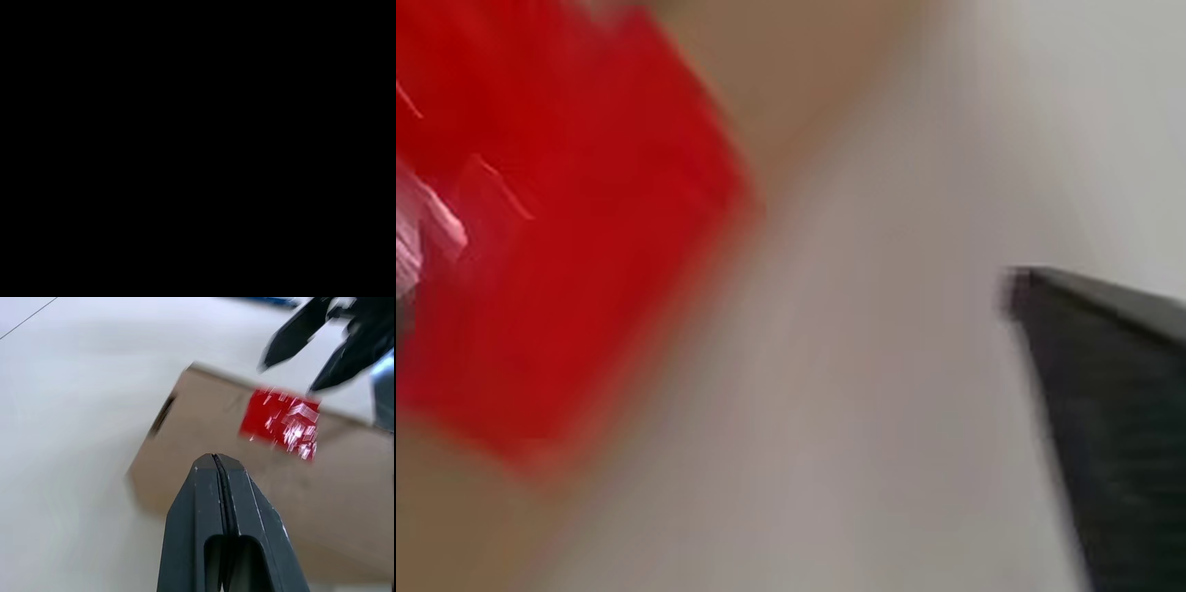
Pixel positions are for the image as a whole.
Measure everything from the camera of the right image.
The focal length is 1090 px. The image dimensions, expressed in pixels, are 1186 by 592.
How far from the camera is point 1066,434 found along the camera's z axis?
0.095 m

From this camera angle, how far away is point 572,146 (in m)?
0.118

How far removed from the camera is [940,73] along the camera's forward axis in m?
0.167

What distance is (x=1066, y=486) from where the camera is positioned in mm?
95

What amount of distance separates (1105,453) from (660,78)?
0.217 feet

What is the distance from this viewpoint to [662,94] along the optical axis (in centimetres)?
12.7

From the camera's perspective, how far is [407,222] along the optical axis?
0.375 feet

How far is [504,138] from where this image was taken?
11.5 centimetres

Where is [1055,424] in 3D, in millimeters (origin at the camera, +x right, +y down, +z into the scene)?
(22, 11, 97)

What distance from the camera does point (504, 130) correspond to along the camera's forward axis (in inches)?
4.54

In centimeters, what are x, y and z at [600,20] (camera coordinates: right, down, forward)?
(-2.1, -3.0, 11.6)
